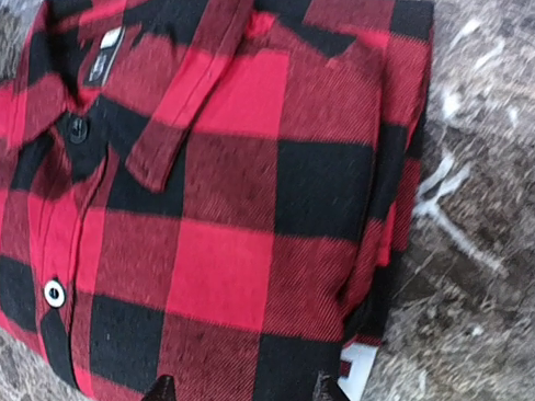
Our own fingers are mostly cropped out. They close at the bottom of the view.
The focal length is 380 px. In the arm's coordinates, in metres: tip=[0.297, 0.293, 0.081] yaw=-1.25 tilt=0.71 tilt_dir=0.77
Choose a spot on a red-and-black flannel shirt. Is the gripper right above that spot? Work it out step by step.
Red-and-black flannel shirt: pixel (195, 172)
Spot straight below the gripper: (280, 361)
Gap right in the picture ≈ -0.034 m
Gap up in the picture ≈ 0.072 m
Picture right, in the arm's axes = (cos(yaw), sin(yaw)) = (cos(-1.25), sin(-1.25)) = (0.315, -0.949)
Picture up, in the arm's axes = (-sin(yaw), cos(yaw)) = (0.949, 0.315)
Move = gap right × picture right + gap up × picture up = -0.034 × (0.315, -0.949) + 0.072 × (0.949, 0.315) = (0.058, 0.055) m
Target = tip + move = (0.297, 0.293) + (0.058, 0.055) = (0.355, 0.348) m
Distance to move = √(0.058² + 0.055²) = 0.080 m
Lined up (within 0.02 m)? 0.080 ≥ 0.02, so no
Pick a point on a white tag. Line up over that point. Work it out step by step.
White tag: pixel (359, 354)
Spot straight below the gripper: (280, 361)
Gap right in the picture ≈ 0.027 m
Gap up in the picture ≈ -0.005 m
Picture right, in the arm's axes = (cos(yaw), sin(yaw)) = (cos(-1.25), sin(-1.25)) = (0.315, -0.949)
Picture up, in the arm's axes = (-sin(yaw), cos(yaw)) = (0.949, 0.315)
Move = gap right × picture right + gap up × picture up = 0.027 × (0.315, -0.949) + (-0.005) × (0.949, 0.315) = (0.004, -0.027) m
Target = tip + move = (0.297, 0.293) + (0.004, -0.027) = (0.301, 0.266) m
Distance to move = √(0.004² + (-0.027)²) = 0.027 m
Lined up before moving (within 0.02 m)? 0.027 ≥ 0.02, so no
